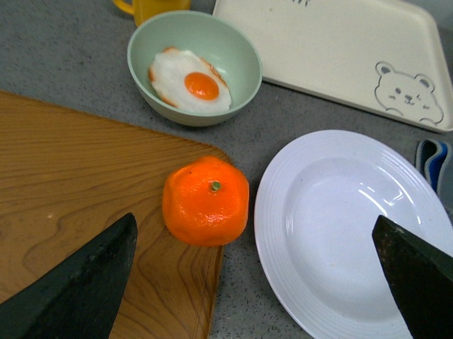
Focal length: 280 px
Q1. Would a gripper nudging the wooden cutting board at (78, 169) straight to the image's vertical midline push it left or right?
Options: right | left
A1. right

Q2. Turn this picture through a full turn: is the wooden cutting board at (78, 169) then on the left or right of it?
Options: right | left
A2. left

